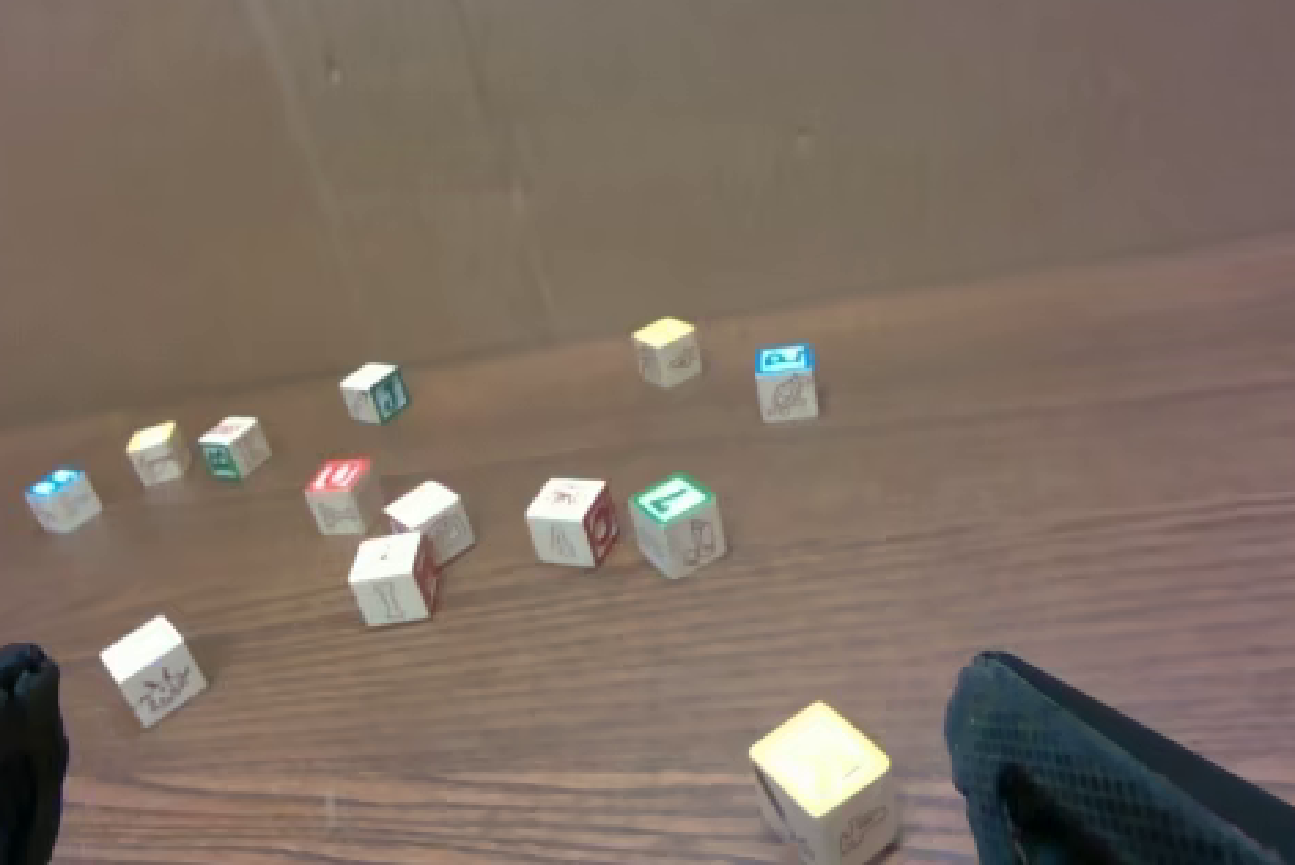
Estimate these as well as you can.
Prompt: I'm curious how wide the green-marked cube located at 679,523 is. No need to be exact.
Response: About 4 centimeters.

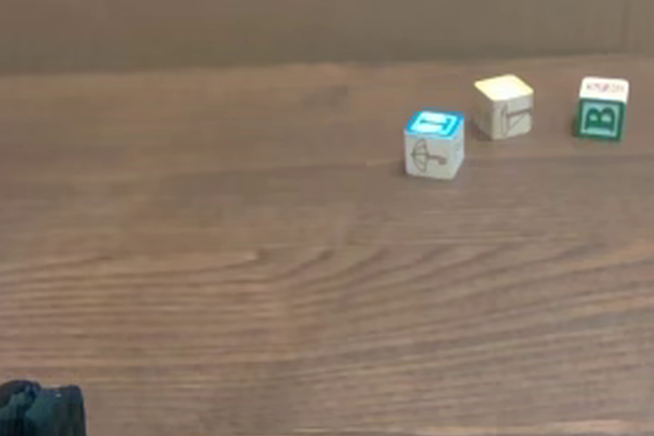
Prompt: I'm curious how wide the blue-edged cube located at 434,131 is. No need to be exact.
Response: About 3 centimeters.

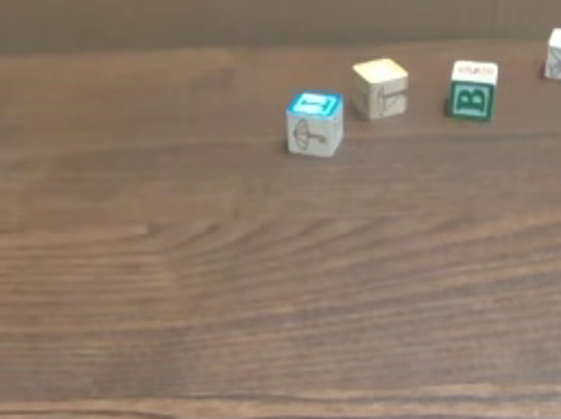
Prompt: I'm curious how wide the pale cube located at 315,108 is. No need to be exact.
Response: About 4 centimeters.

